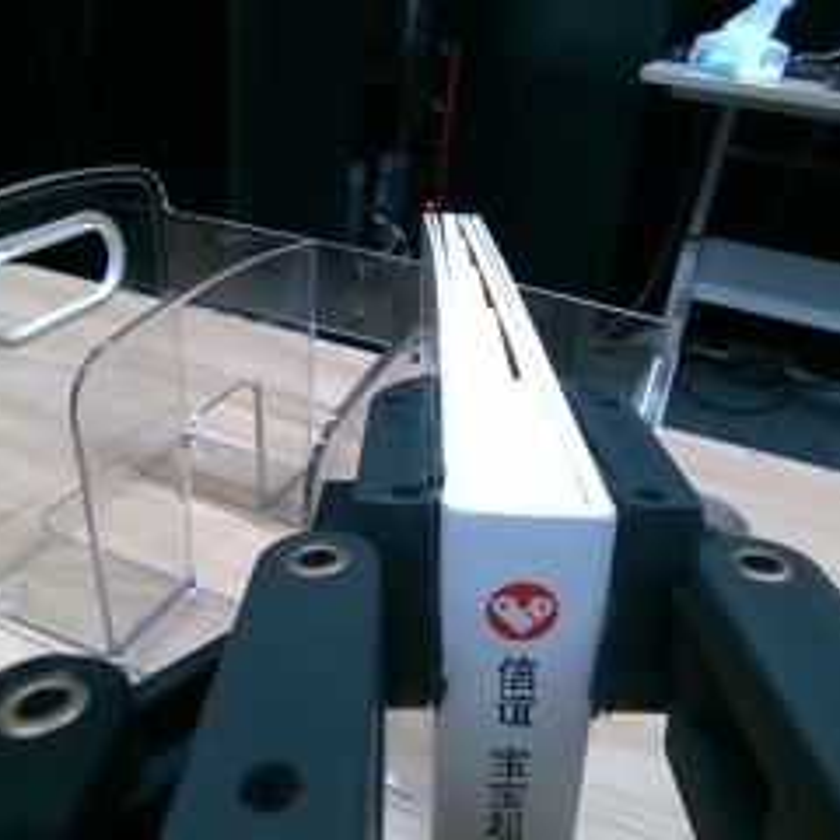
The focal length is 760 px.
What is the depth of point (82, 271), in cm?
32.6
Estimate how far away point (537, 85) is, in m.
1.68
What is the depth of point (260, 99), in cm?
147.6
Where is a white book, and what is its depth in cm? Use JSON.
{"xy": [523, 509], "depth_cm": 7.4}
